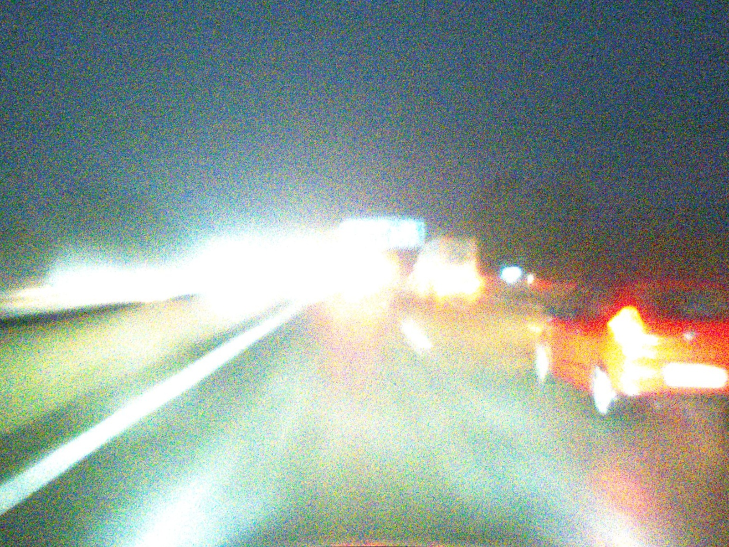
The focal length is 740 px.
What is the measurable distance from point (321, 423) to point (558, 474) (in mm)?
2673

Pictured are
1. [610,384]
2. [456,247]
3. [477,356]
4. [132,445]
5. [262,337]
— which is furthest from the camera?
[456,247]

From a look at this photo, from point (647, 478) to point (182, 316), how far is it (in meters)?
10.7

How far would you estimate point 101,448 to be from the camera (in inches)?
252

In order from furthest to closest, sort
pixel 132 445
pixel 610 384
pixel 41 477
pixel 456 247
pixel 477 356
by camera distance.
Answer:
1. pixel 456 247
2. pixel 477 356
3. pixel 610 384
4. pixel 132 445
5. pixel 41 477

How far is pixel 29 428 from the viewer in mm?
7208

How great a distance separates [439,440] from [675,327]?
2317mm

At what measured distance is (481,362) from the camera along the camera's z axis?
12727mm

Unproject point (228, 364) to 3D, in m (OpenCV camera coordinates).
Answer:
(-2.25, 1.43, 12.18)

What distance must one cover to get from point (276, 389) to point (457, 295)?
4247 centimetres

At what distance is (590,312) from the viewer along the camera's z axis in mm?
8451

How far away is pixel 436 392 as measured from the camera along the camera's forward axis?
9.43 m

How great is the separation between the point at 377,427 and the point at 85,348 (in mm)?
4331

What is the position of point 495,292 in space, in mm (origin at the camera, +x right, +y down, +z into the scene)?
(9154, 1277, 51135)

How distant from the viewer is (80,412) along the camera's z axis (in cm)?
804

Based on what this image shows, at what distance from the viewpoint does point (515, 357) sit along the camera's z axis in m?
13.5

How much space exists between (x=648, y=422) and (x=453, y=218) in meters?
44.6

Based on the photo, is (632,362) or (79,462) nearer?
(79,462)

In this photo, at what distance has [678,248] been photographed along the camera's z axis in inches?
1394

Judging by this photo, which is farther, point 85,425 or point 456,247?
point 456,247

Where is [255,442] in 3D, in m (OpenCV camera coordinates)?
(-0.98, 1.45, 6.62)

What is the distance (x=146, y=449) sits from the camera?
6.43 metres

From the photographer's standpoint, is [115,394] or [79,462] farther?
[115,394]
